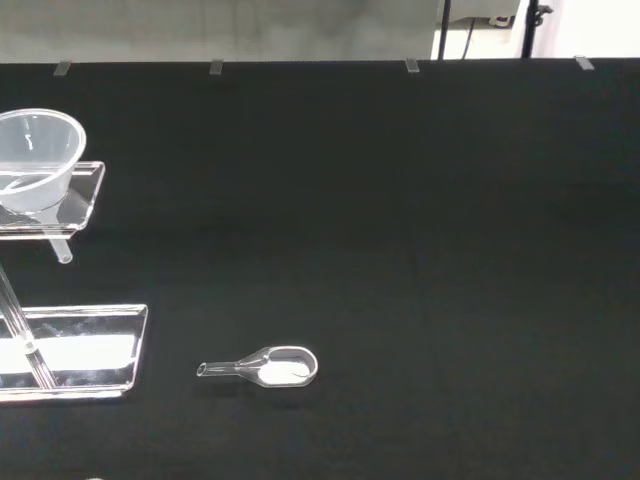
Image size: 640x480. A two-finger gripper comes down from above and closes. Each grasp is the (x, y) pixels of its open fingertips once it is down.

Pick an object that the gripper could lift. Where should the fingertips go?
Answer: [[274, 382], [283, 345]]

